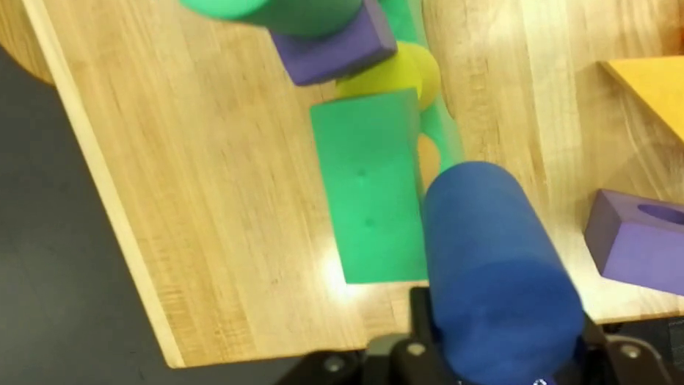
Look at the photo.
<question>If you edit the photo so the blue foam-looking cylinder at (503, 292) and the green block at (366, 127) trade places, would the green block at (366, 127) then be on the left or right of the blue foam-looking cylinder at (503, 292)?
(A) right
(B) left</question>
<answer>A</answer>
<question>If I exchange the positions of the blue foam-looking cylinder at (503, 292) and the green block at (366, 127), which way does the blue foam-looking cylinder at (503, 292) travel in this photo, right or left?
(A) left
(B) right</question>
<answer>A</answer>
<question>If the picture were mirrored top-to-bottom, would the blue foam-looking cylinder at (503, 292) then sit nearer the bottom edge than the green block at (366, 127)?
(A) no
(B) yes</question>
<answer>A</answer>
